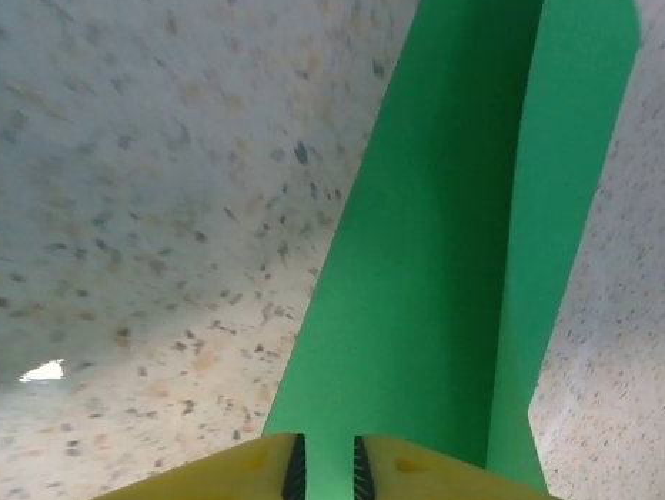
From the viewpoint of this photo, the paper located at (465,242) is 16.5 cm away.
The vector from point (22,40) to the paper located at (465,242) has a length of 12.3 cm.
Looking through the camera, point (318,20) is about 11.1 cm away.
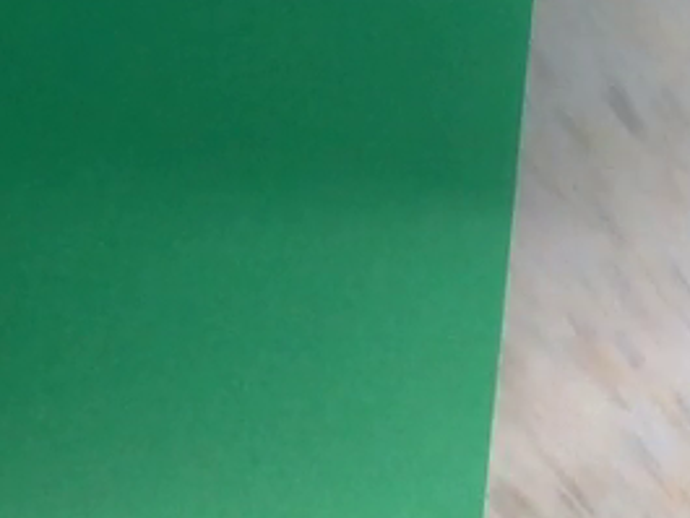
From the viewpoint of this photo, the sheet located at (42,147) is 9.3 cm away.
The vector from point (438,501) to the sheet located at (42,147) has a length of 6.2 cm.
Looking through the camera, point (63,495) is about 10.0 cm away.
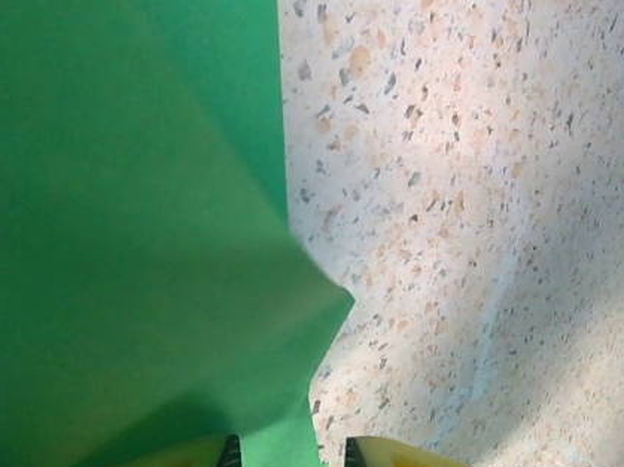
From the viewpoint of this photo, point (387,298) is 11.5 cm away.
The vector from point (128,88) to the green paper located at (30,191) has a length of 1.5 cm.
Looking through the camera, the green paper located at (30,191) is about 5.7 cm away.
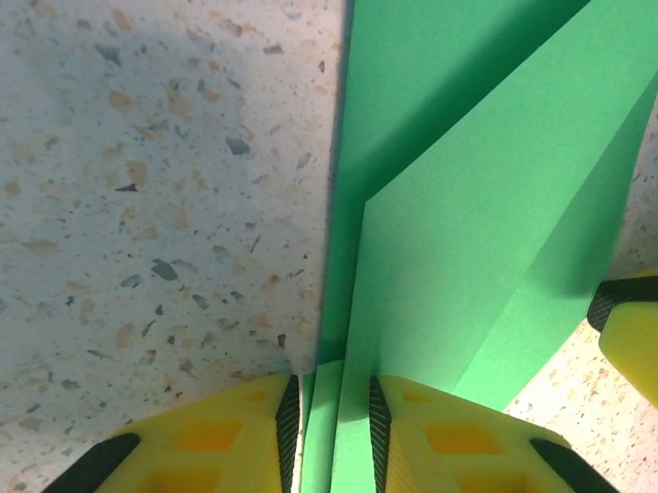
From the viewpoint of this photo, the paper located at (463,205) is 9.2 cm away.
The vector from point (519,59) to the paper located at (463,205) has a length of 3.4 cm.
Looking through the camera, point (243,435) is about 6.3 cm away.
